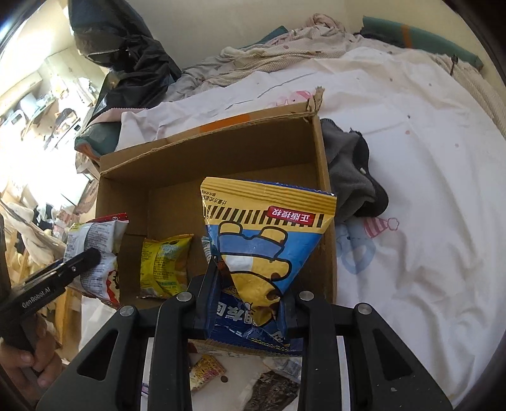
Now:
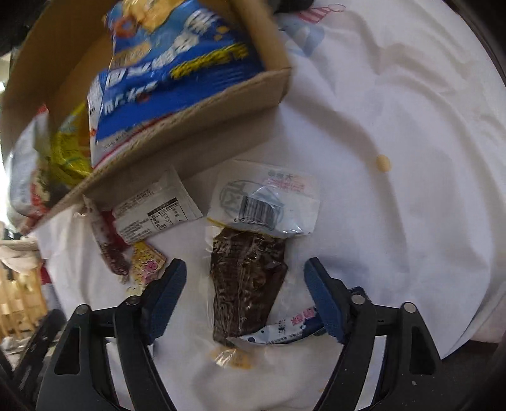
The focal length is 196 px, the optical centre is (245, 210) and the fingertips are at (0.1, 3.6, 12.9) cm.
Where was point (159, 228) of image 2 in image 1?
[229, 356]
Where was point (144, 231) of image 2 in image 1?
[216, 353]
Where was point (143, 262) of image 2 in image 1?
[207, 368]
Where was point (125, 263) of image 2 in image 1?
[191, 362]
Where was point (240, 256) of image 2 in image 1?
[273, 385]
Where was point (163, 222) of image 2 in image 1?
[233, 355]
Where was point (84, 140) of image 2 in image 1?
[180, 266]
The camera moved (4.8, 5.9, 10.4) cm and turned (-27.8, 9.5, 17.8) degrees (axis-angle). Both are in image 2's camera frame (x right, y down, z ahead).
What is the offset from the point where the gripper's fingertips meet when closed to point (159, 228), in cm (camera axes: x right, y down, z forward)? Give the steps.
Same point in image 1: (229, 356)
Lens distortion: too large to triangulate
Depth by eye ~ 13.8 cm
Right of the camera ~ -6.5 cm
Down from the camera ~ 1.3 cm
From the fingertips = (right, down, depth) - fingertips = (-6.5, 1.3, 13.8) - (0.1, 3.6, 12.9) = (-6.6, -2.3, 0.9) cm
Between the fingers? no
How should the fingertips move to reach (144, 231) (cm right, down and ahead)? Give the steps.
Same point in image 1: (216, 353)
Lens distortion: too large to triangulate
Depth by eye ~ 14.1 cm
Right of the camera ~ -8.1 cm
Down from the camera ~ 1.7 cm
From the fingertips = (right, down, depth) - fingertips = (-8.1, 1.7, 14.1) - (0.1, 3.6, 12.9) = (-8.2, -1.9, 1.2) cm
Between the fingers? no
